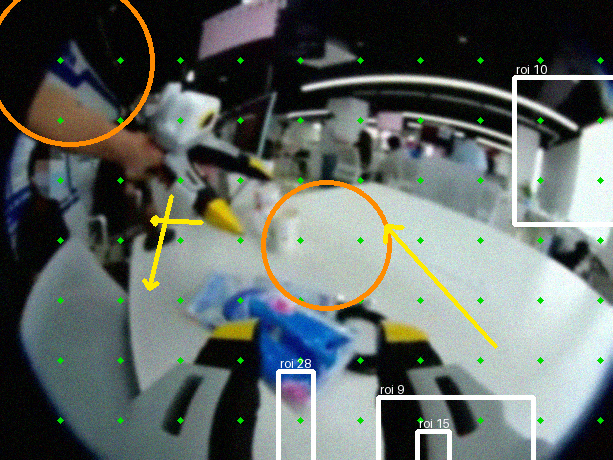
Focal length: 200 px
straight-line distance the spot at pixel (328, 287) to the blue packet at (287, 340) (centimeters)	15.1
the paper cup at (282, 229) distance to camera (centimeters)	40.2
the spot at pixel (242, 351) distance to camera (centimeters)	7.2
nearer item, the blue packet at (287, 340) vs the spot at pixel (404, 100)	blue packet at (287, 340)
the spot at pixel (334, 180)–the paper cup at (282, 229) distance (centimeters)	326.8
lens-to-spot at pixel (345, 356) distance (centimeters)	17.6
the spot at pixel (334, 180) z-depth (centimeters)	350.9
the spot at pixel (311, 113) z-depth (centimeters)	531.8
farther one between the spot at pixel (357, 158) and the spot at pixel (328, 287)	spot at pixel (357, 158)
